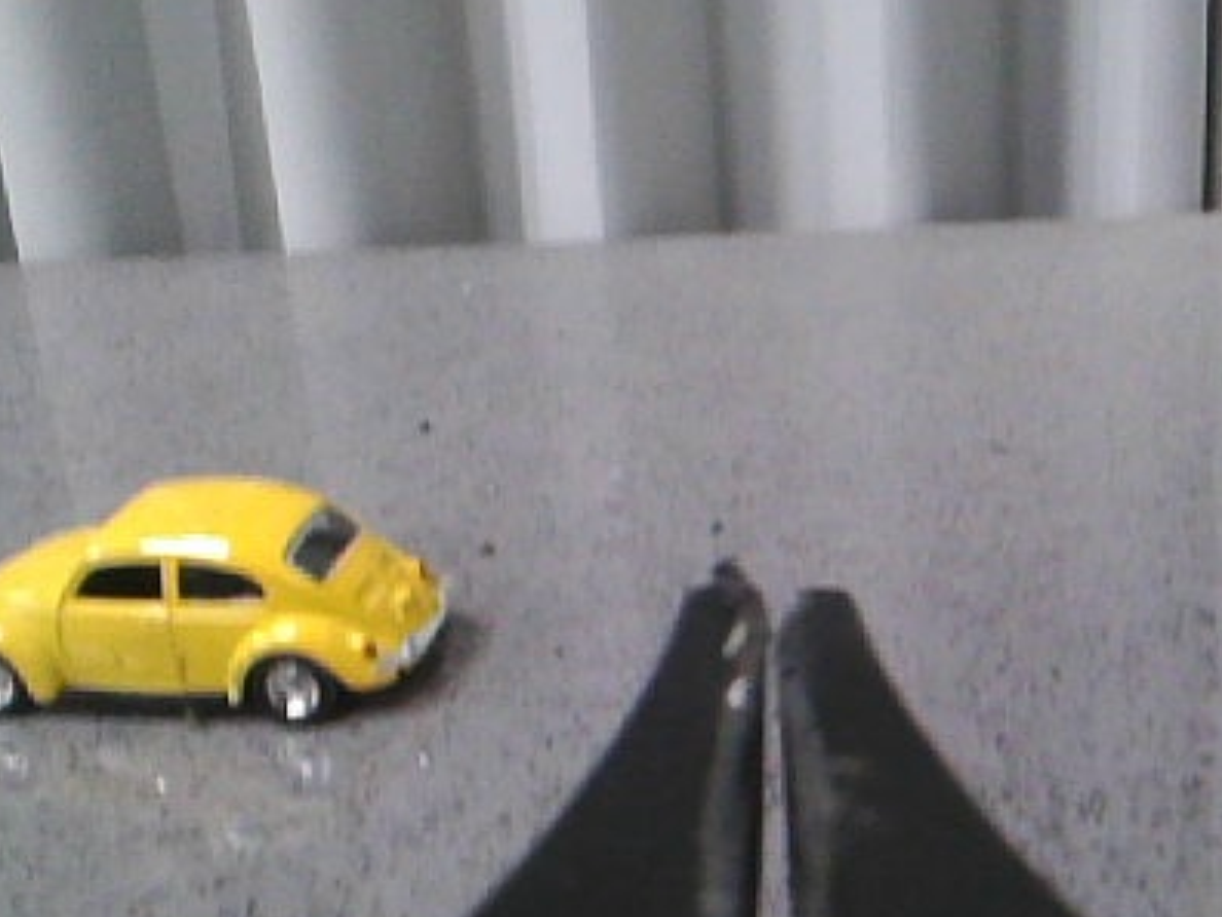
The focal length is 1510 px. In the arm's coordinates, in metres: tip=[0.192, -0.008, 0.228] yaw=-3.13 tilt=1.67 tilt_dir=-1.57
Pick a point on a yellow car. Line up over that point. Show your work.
Yellow car: at (232, 588)
Spot straight below the gripper: below the picture
Gap right in the picture ≈ -0.119 m
Gap up in the picture ≈ 0.191 m
Picture right, in the arm's axes = (cos(yaw), sin(yaw)) = (cos(-3.13), sin(-3.13)) = (-1.000, -0.012)
Picture up, in the arm's axes = (-sin(yaw), cos(yaw)) = (0.012, -1.000)
Move = gap right × picture right + gap up × picture up = -0.119 × (-1.000, -0.012) + 0.191 × (0.012, -1.000) = (0.121, -0.190) m
New position = tip + move = (0.192, -0.008) + (0.121, -0.190) = (0.313, -0.198) m
Length of the move = √(0.121² + (-0.190)²) = 0.225 m
Lined up to begin with (within 0.02 m)? 0.225 ≥ 0.02, so no
